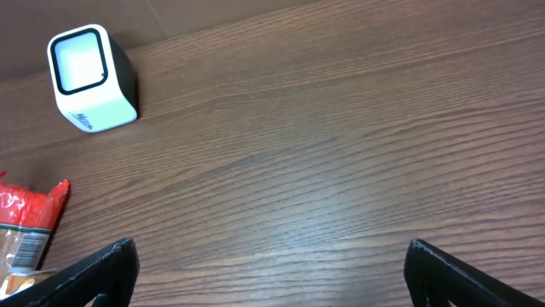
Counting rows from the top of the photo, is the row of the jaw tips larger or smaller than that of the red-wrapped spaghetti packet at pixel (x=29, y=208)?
larger

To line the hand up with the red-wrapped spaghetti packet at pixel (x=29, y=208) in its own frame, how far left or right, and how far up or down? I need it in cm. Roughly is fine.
30 to the left, then 13 down

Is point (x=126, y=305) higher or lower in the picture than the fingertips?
lower

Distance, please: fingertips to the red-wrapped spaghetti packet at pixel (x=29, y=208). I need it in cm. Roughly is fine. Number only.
38

